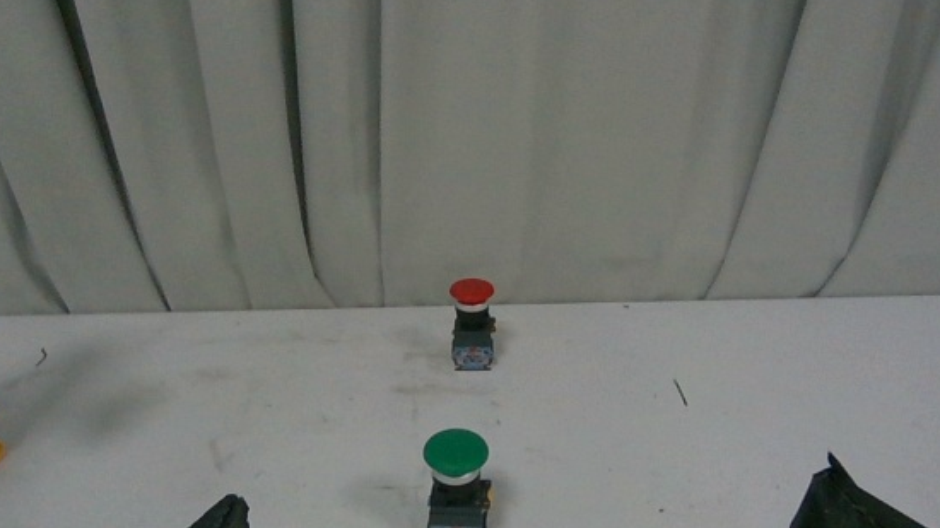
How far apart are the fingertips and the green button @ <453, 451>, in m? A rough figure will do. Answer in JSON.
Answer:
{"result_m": 0.30}
